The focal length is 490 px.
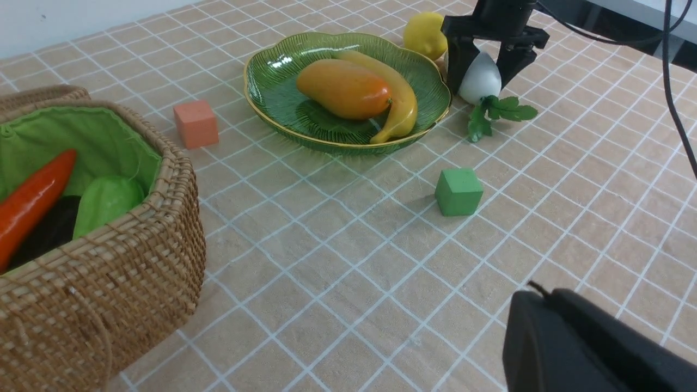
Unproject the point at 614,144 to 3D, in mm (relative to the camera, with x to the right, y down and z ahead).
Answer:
(353, -78, 665)

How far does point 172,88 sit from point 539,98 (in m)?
0.526

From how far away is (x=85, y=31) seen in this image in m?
0.715

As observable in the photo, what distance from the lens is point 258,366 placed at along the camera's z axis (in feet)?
1.269

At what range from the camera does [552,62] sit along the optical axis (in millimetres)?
830

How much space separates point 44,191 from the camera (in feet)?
1.232

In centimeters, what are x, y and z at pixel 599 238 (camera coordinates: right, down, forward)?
(26.6, 3.9, 53.1)

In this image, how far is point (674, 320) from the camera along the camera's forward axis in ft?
1.504

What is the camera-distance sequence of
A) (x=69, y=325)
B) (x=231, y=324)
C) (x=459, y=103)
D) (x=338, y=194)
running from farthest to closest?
(x=459, y=103) > (x=338, y=194) > (x=231, y=324) > (x=69, y=325)

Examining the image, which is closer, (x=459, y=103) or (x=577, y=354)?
(x=577, y=354)

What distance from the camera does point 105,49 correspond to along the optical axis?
720 millimetres

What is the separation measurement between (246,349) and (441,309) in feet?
0.567

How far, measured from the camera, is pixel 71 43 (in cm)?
72.3

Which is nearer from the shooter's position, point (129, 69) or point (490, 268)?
point (490, 268)

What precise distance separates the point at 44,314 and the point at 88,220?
0.328 feet

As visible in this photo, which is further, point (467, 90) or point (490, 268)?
point (467, 90)

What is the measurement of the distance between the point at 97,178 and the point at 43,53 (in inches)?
16.93

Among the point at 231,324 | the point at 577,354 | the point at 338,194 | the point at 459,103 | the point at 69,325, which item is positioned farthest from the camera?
the point at 459,103

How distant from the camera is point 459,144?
633 millimetres

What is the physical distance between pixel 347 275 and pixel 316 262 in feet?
0.107

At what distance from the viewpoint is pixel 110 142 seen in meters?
0.391

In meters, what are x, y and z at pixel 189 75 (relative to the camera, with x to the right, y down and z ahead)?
(-0.227, -0.177, 0.690)

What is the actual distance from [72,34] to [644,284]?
0.787 meters
